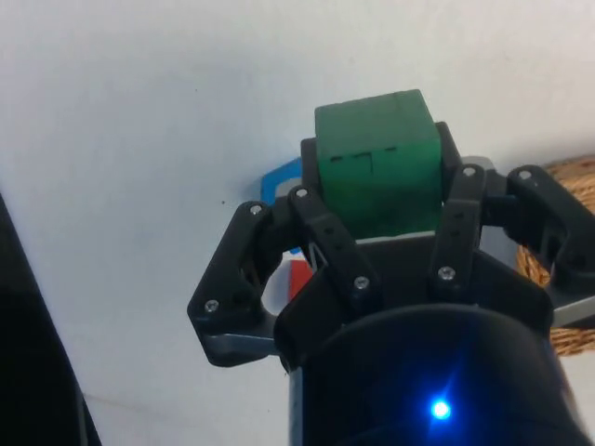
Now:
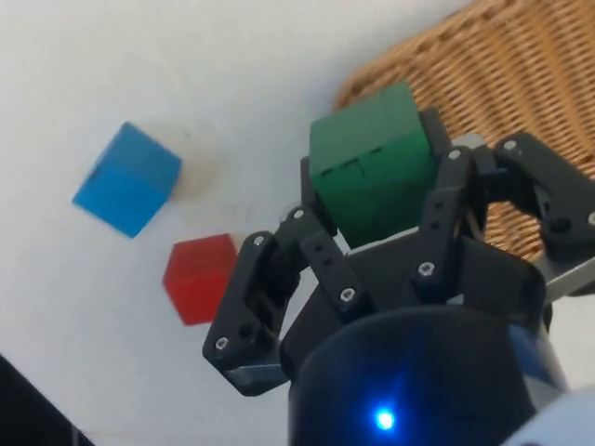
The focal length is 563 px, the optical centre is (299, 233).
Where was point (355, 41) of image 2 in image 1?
[531, 146]
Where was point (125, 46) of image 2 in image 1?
[352, 93]
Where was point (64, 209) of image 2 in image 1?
[210, 206]
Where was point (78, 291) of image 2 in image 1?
[174, 280]
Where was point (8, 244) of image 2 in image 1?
[133, 223]
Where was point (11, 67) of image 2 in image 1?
[241, 76]
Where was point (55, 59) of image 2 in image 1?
[285, 83]
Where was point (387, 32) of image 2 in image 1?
[556, 147]
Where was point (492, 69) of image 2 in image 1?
out of view
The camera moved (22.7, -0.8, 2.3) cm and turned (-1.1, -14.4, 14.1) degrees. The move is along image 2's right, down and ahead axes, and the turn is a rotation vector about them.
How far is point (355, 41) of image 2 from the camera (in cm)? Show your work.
Same point in image 1: (531, 146)
Lens distortion: small
With the camera's turn undone = (531, 146) rotated by (1.1, 14.4, -14.1) degrees = (684, 40)
Parallax in x = 684 − 355 = 329 px
Pixels from centre = 684 − 299 = 385 px
Depth = (focal length × move right − pixels from centre × move ahead) ÷ parallax = (563 × 22.7 − 385 × 2.3) ÷ 329 = (12780.1 − 885.5) ÷ 329 = 11894.6 ÷ 329 = 36.2 cm
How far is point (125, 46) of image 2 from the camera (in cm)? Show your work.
Same point in image 1: (352, 93)
Lens distortion: small
With the camera's turn undone = (352, 93) rotated by (1.1, 14.4, -14.1) degrees = (460, 47)
Parallax in x = 460 − 125 = 335 px
Pixels from centre = 460 − 299 = 161 px
Depth = (focal length × move right − pixels from centre × move ahead) ÷ parallax = (563 × 22.7 − 161 × 2.3) ÷ 335 = (12780.1 − 370.3) ÷ 335 = 12409.8 ÷ 335 = 37.0 cm
